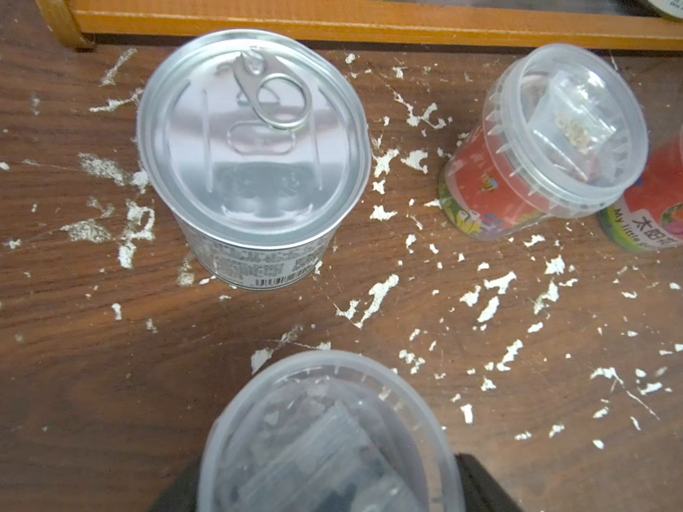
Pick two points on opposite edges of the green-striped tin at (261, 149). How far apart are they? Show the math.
Physical size ≈ 7.6 cm
Endpoints: (167, 206), (356, 94)
Size in the image = √((356 − 167)² + (206 − 94)²) = 220 px
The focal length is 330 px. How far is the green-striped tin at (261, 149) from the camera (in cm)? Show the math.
Depth = focal length × physical size / size in the image = 330 × 7.6 / 220 = 11.4 cm
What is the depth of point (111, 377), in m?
0.14
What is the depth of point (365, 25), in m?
0.18
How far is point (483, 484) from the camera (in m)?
0.07
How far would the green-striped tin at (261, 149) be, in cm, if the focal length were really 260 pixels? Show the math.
Depth = focal length × physical size / size in the image = 260 × 7.6 / 220 = 9.0 cm
